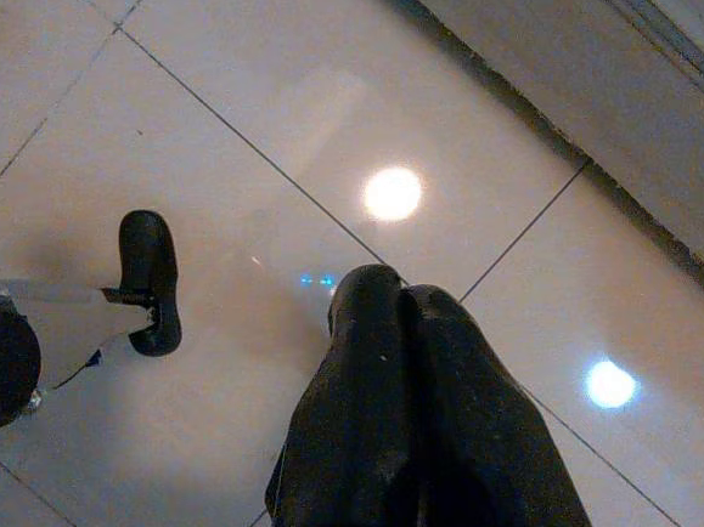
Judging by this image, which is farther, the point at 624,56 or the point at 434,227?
the point at 434,227

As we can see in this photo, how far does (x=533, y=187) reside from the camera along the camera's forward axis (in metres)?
0.619

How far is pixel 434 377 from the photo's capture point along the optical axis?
6.5 cm

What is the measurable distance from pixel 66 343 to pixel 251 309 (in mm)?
264

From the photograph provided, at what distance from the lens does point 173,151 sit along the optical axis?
0.640 meters

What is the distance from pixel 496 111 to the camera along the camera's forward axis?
610 mm

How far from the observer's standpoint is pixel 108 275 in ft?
2.155

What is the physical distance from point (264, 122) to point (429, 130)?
210 mm

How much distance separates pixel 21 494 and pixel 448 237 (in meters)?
0.672

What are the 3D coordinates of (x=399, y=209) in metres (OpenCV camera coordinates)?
(0.060, -0.069, 0.632)

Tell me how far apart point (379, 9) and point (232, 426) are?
565 millimetres

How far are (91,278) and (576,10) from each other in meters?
0.630

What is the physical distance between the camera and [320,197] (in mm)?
636

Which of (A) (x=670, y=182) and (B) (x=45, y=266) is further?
(B) (x=45, y=266)

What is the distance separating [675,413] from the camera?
0.642 metres

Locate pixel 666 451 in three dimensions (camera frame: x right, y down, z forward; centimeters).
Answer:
(41.5, 24.7, 64.9)

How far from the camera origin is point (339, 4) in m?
0.608

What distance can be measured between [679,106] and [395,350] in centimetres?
46.0

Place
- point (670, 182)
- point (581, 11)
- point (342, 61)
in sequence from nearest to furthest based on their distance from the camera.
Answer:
point (581, 11)
point (670, 182)
point (342, 61)

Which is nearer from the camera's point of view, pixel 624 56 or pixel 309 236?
pixel 624 56

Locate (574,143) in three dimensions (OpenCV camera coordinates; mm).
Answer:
(274, -148, 606)

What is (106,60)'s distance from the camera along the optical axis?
0.633 meters

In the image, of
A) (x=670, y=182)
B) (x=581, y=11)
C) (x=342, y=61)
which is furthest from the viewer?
(x=342, y=61)
